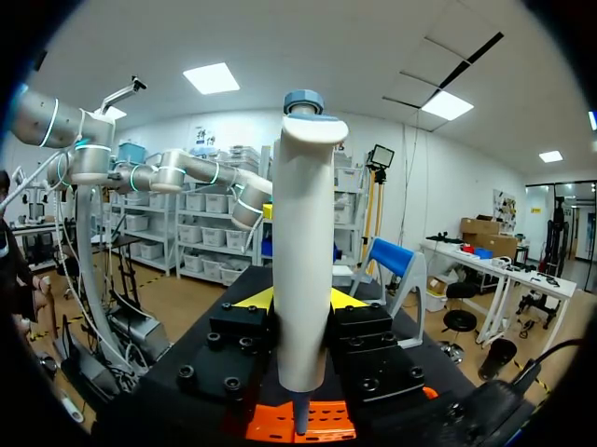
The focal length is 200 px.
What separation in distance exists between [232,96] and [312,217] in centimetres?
299.5

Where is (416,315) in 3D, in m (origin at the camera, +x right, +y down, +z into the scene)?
(1.322, 1.132, 1.800)

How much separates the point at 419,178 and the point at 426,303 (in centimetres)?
187.8

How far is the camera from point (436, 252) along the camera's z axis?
205.6 cm

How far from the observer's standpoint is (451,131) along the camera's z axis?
241.3 centimetres

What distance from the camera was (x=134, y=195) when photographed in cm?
224.6

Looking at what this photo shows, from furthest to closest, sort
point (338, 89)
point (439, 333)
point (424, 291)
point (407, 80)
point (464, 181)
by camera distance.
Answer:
point (464, 181) → point (338, 89) → point (407, 80) → point (439, 333) → point (424, 291)

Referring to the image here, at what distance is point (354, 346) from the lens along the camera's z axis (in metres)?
0.064

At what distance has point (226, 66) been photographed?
1.564 meters

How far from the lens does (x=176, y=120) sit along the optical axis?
2704 millimetres

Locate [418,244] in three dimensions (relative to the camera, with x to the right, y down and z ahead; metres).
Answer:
(1.836, 0.423, 2.720)

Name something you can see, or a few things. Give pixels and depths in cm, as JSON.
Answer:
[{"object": "upright pipette", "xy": [304, 242], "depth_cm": 7.8}]

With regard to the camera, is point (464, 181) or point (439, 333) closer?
point (439, 333)

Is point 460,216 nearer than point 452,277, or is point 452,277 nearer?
point 452,277

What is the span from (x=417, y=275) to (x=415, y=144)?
306.4 cm

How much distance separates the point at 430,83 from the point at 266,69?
6.166 ft

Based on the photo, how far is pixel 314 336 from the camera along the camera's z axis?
0.078 meters

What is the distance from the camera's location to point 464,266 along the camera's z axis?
8.086 feet
